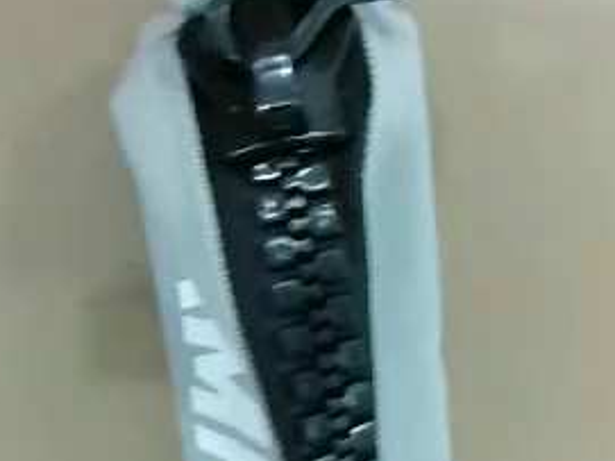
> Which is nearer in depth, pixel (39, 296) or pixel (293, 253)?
pixel (293, 253)
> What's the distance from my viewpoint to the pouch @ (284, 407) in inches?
5.9 inches
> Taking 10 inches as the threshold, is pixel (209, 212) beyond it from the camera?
no
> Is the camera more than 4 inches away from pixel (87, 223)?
yes
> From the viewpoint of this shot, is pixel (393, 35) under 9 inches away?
yes
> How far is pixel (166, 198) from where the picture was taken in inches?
5.9 inches
